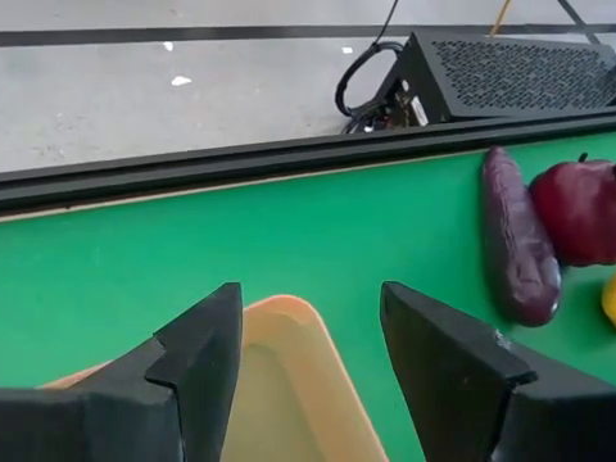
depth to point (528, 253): 30.5 centimeters
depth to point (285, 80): 157.2 centimeters
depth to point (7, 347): 21.3 centimeters
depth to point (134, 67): 139.7 centimeters
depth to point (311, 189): 32.2 centimeters
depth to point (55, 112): 122.8 centimeters
